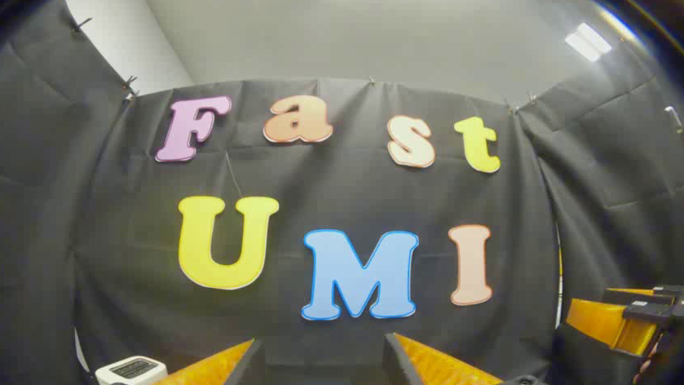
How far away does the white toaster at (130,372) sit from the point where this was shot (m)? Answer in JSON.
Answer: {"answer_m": 0.353}
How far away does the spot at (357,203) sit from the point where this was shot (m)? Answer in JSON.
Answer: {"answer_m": 0.851}
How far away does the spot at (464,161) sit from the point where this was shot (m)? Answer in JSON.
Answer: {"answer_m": 0.947}
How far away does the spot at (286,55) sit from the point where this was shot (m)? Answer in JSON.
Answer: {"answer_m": 2.146}
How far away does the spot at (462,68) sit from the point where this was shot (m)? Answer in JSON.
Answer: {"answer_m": 2.079}
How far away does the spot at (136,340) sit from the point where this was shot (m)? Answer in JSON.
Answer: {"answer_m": 0.562}
